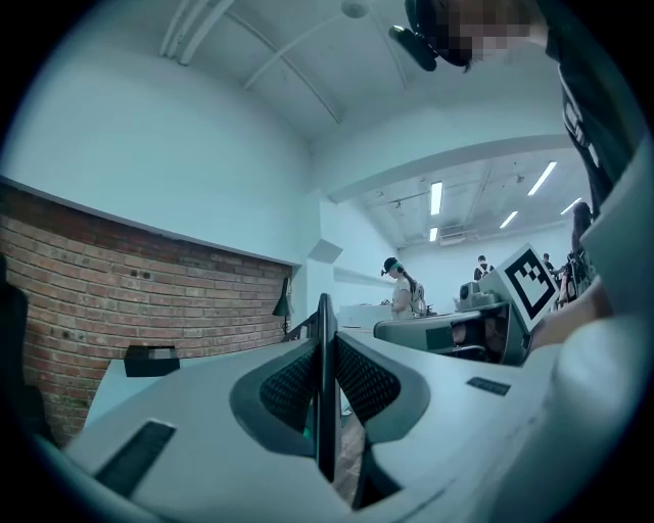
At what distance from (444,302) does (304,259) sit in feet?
17.055

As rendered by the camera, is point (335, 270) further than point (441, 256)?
No

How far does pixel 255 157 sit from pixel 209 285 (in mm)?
996

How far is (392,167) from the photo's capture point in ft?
3.582

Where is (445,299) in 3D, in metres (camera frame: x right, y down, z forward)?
(3.885, 1.319, 4.246)

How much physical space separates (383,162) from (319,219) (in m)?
0.743

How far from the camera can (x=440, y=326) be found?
0.364 feet

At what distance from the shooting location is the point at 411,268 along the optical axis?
4964mm

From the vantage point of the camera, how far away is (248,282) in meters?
1.009

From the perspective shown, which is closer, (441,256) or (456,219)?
(456,219)

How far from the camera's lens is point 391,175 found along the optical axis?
117.7 centimetres

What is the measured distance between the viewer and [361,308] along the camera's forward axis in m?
1.634

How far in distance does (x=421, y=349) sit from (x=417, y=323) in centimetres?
2.4

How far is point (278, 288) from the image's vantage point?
1219 millimetres

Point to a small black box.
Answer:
(151,360)

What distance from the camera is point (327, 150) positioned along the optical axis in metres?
1.524

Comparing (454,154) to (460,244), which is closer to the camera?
(454,154)

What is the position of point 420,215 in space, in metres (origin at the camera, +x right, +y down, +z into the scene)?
(2.433, -1.167, 3.555)
